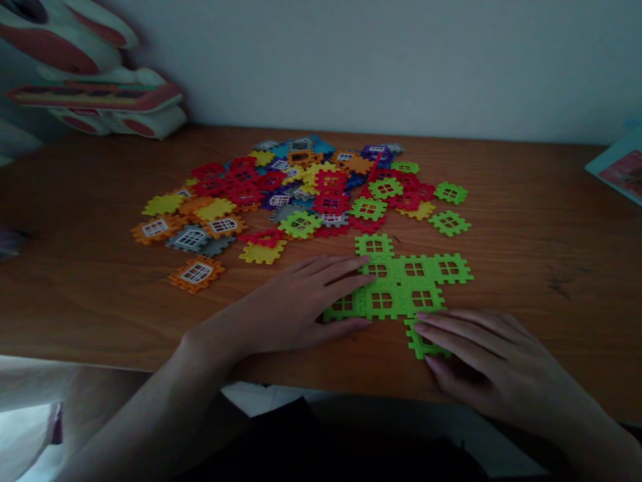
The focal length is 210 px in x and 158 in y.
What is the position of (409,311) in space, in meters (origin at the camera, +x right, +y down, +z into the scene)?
(0.102, 0.108, 0.230)

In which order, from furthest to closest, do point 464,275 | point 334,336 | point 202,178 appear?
point 202,178, point 464,275, point 334,336

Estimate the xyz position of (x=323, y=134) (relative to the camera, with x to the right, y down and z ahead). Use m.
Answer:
(0.007, -0.372, 0.539)

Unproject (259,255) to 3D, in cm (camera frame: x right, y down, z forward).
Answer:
(-8.1, 2.6, 30.1)

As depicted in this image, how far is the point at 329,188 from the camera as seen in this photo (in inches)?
13.53

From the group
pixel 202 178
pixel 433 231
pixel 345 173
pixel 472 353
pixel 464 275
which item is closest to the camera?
pixel 472 353

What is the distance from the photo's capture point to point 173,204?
37.0cm

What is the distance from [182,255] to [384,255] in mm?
273

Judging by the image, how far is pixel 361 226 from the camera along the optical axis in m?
0.31

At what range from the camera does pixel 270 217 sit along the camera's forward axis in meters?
0.34

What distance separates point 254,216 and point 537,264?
1.365 feet

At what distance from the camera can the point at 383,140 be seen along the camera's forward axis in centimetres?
48.7

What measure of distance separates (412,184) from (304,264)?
0.27 meters

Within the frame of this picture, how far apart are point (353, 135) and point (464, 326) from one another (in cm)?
58.7

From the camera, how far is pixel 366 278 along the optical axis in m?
0.24

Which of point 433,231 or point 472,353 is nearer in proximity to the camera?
point 472,353

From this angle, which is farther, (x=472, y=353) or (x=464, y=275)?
(x=464, y=275)

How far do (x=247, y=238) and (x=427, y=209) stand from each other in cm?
28.1

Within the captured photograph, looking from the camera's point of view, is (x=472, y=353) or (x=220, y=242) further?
(x=220, y=242)

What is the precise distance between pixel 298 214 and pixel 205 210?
0.14 metres

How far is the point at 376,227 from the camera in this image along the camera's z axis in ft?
1.01

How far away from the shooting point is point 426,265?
25.9 centimetres

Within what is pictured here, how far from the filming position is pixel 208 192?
37.4 cm
